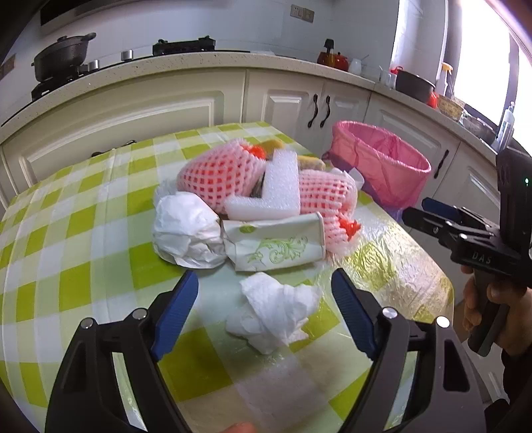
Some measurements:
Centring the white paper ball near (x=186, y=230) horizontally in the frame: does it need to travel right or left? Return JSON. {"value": "right"}
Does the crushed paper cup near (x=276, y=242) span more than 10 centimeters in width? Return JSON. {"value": false}
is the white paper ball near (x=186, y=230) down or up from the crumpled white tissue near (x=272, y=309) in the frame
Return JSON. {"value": "up"}
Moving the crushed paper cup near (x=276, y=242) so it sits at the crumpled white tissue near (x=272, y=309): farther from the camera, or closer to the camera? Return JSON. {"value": "closer"}
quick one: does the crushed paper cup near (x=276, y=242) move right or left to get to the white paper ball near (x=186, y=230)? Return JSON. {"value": "left"}
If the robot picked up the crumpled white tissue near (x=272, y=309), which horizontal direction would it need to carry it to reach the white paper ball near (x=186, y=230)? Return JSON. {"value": "left"}
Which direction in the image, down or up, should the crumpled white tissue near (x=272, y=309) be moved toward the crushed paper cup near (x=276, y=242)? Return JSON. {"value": "up"}
